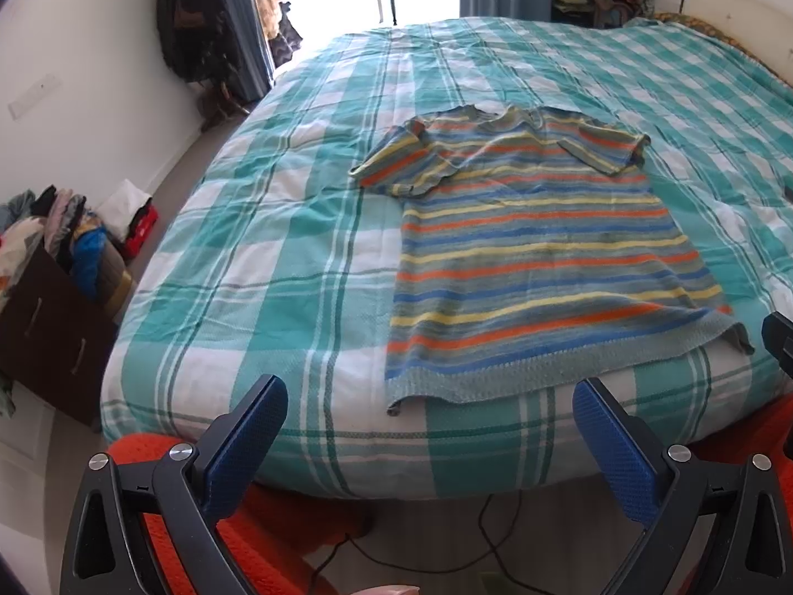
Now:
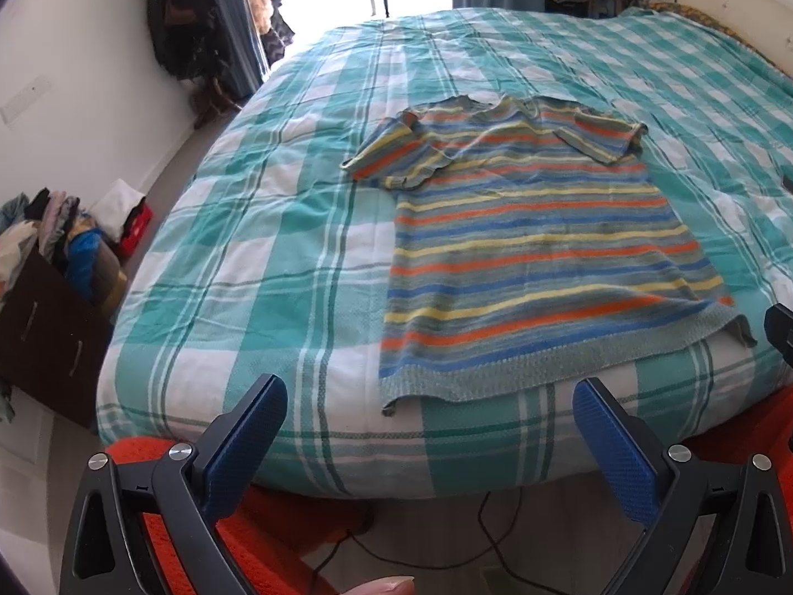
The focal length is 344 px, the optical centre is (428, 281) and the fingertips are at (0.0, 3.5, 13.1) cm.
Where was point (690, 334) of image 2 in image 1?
[688, 342]
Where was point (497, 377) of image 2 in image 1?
[499, 381]
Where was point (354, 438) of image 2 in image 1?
[359, 437]
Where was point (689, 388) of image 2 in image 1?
[686, 394]
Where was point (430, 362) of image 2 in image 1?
[434, 364]
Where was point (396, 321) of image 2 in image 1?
[402, 325]
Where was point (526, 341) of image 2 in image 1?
[528, 346]
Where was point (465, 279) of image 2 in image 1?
[469, 285]
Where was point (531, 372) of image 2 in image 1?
[532, 376]
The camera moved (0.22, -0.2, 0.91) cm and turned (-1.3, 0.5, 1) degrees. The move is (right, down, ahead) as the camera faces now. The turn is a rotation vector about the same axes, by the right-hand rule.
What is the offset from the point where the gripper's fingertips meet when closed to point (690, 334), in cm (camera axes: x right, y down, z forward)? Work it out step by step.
Same point in image 1: (688, 342)
Lens distortion: too large to triangulate
Estimated depth: about 24.7 cm
Right of the camera: about 24.2 cm
Down from the camera: about 4.9 cm
Offset = (right, down, depth) - fingertips = (24.2, 4.9, 24.7) - (0.0, 3.5, 13.1) = (24.2, 1.4, 11.6) cm
Would closing now pinch that exact spot? no
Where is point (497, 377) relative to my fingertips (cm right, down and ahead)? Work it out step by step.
Same point in image 1: (499, 381)
Lens distortion: small
Corrected for the turn = (499, 381) rotated by (1.3, -0.5, -1) degrees = (497, 371)
Parallax in y = 371 - 377 = -6 px, too small to triangulate
Estimated depth: about 24.3 cm
Right of the camera: about 5.1 cm
Down from the camera: about 7.1 cm
Offset = (right, down, depth) - fingertips = (5.1, 7.1, 24.3) - (0.0, 3.5, 13.1) = (5.1, 3.6, 11.2) cm
Would closing now pinch that exact spot? no
